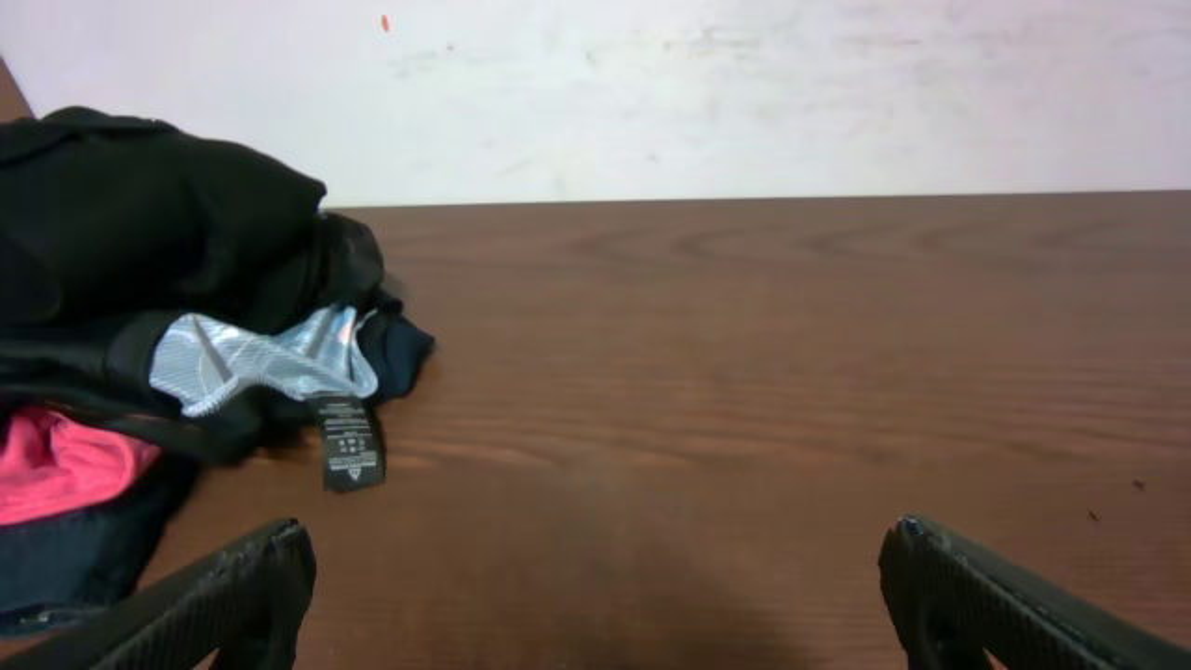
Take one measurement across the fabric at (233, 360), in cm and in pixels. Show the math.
Actual span: about 9.8 cm
Edges: (152, 370), (355, 347)
Apparent span = sqrt((355 - 152)^2 + (370 - 347)^2) = 204 px
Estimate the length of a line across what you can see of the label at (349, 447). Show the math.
Actual span: about 4.8 cm
Edges: (340, 397), (358, 489)
Apparent span = sqrt((358 - 340)^2 + (489 - 397)^2) = 94 px
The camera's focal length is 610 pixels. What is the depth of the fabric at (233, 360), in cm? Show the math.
Distance = focal length * actual span / apparent span = 610 * 9.8 / 204 = 29.3 cm
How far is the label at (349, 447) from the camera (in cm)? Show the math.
Distance = focal length * actual span / apparent span = 610 * 4.8 / 94 = 31.1 cm
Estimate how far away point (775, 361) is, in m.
0.383
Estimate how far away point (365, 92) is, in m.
0.554
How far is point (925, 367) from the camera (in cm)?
37.5
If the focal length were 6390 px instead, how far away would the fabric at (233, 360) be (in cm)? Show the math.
Distance = focal length * actual span / apparent span = 6390 * 9.8 / 204 = 307.0 cm
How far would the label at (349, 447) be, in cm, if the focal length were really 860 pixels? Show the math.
Distance = focal length * actual span / apparent span = 860 * 4.8 / 94 = 43.9 cm
